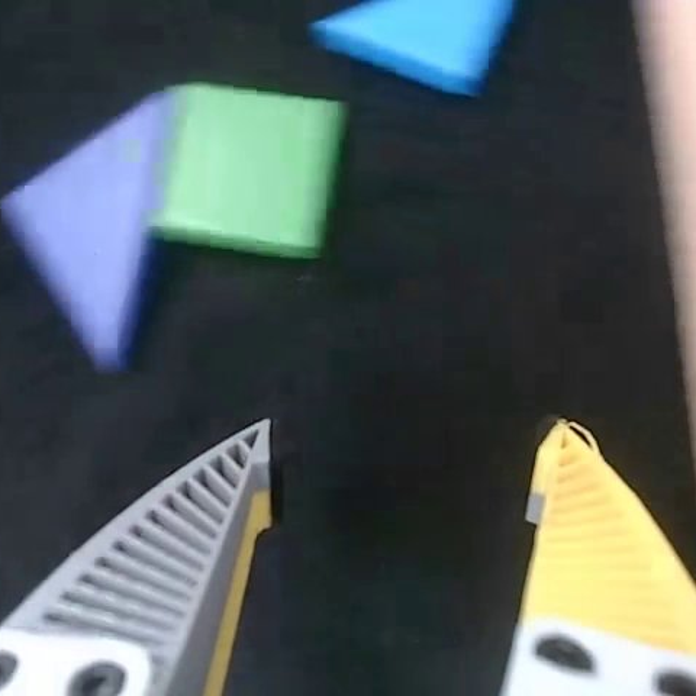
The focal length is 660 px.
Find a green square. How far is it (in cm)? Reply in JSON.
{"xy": [247, 167], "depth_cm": 15.2}
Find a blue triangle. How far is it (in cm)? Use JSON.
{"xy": [421, 32], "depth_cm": 15.5}
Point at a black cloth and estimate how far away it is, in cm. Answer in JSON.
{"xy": [442, 290], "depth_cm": 15.5}
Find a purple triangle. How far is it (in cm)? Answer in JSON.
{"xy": [87, 239], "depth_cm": 15.7}
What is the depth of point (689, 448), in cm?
14.9
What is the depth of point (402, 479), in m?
0.15
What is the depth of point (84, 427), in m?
0.16
